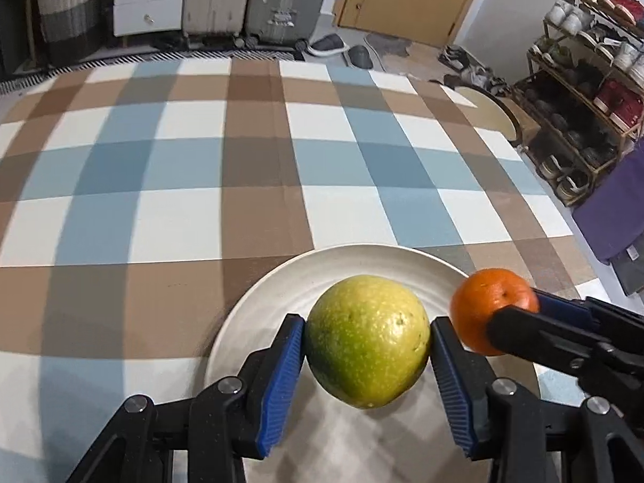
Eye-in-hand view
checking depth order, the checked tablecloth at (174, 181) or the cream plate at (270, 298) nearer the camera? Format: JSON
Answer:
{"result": "cream plate"}
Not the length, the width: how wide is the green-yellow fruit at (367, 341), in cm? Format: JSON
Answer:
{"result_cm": 4.4}
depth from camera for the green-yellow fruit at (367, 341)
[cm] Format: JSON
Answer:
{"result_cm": 10.2}
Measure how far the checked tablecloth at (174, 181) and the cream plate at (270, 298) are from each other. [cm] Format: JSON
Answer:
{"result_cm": 14.7}
